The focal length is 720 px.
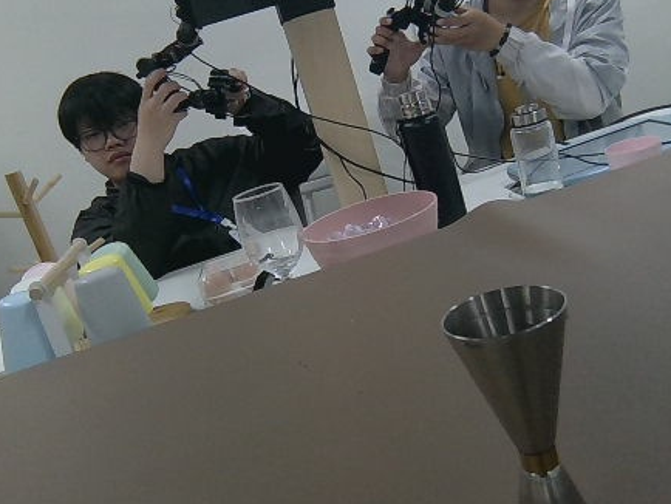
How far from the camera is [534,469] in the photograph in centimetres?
27.9

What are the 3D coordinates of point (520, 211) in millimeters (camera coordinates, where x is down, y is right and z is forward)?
(-45, 202, 777)

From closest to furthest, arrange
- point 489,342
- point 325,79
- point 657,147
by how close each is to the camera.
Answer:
point 489,342 → point 657,147 → point 325,79

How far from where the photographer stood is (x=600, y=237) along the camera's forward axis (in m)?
0.64

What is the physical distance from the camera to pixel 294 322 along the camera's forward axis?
67.0 centimetres

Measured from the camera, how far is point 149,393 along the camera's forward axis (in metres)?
0.61

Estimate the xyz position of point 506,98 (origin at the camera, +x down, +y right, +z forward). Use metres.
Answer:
(-0.362, 0.402, 1.679)

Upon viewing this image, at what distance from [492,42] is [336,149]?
1.257 feet

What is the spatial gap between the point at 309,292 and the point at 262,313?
0.05 meters

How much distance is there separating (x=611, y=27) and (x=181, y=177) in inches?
39.51

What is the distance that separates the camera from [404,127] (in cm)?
113.8

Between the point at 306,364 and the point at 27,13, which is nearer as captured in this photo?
the point at 306,364

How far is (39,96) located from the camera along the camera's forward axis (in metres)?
2.50

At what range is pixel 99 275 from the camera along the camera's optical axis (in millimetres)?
849

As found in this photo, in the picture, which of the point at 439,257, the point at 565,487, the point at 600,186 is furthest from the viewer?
the point at 600,186

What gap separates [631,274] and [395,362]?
195 mm

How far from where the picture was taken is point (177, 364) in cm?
65.9

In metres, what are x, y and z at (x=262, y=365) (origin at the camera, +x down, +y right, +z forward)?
(0.094, -0.060, 0.594)

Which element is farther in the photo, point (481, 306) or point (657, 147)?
point (657, 147)

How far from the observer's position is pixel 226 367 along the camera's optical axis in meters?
0.61

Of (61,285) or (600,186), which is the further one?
(61,285)

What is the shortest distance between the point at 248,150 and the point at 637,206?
1123mm

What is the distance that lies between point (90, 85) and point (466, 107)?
867 mm
